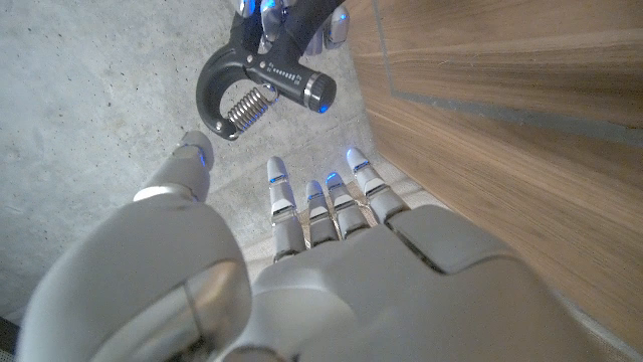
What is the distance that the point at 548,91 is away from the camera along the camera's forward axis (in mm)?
252

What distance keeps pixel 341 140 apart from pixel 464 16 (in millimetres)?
553

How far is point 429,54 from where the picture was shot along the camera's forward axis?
405 millimetres

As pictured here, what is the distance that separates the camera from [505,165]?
34.7 cm

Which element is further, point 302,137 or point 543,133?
point 302,137

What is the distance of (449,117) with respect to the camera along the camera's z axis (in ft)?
1.383

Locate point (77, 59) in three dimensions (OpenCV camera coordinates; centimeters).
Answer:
(-63.5, -30.9, 60.1)

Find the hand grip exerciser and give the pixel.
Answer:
(263, 85)

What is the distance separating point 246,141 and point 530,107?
713 mm

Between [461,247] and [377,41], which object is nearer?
[461,247]

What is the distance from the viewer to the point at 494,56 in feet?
0.961

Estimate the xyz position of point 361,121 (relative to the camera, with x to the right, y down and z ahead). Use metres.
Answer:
(0.166, -0.222, 0.836)

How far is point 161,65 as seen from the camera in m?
0.644

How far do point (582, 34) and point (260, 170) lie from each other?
0.767 metres

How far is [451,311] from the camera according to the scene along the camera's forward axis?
1.97 inches

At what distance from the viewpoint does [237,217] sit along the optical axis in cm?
87.5

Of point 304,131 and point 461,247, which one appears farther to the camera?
point 304,131

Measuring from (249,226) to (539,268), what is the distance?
0.822 m
